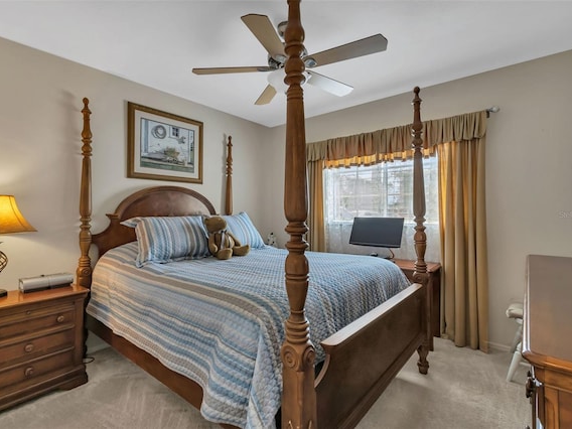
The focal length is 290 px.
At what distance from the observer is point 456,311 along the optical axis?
9.29 feet

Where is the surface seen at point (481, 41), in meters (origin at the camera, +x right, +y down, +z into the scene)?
(1.48, -1.31, 2.31)

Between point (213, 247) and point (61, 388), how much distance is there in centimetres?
144

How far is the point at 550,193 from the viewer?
2534 millimetres

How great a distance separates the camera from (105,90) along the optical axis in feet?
8.78

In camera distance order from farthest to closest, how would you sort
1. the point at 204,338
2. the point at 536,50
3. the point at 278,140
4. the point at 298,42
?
the point at 278,140, the point at 536,50, the point at 204,338, the point at 298,42

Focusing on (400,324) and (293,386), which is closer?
(293,386)

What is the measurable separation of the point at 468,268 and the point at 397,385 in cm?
131

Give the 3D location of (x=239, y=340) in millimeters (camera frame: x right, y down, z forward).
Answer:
(-201, 534, 1239)

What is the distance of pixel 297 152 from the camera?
1089 mm

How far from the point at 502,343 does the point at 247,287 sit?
2563 mm

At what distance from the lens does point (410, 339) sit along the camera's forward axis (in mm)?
2149

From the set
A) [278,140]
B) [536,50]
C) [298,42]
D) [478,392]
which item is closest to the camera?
[298,42]

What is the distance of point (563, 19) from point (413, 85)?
114cm

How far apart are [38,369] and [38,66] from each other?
2.27 m

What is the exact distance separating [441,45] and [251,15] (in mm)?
1651

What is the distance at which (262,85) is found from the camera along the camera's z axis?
3.01 meters

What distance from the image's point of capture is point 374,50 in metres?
1.79

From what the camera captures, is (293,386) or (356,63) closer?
(293,386)

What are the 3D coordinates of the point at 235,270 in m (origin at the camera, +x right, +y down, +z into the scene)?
(-0.36, 0.39, 2.05)

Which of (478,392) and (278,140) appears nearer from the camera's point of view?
(478,392)

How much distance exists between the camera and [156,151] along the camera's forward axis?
307 cm

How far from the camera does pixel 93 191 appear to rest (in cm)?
260
